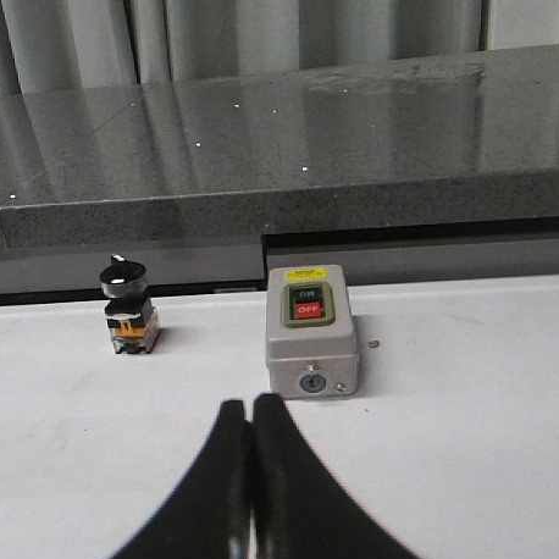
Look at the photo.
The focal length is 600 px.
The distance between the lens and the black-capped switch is 44.2 cm.
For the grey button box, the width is 5.7 cm.
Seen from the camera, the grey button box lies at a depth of 37.3 cm.
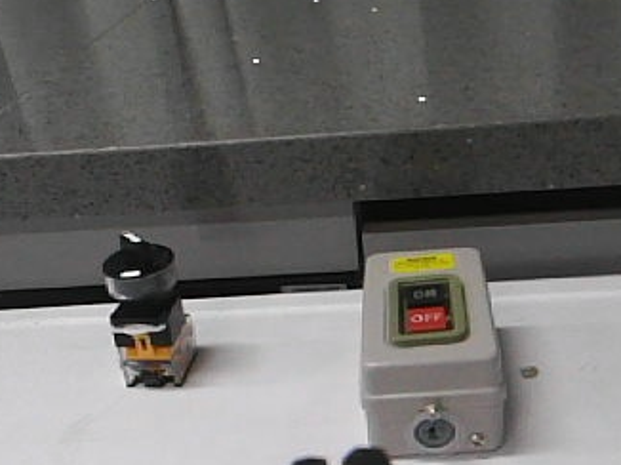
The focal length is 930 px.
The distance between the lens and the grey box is 37.4 cm.
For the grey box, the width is 5.7 cm.
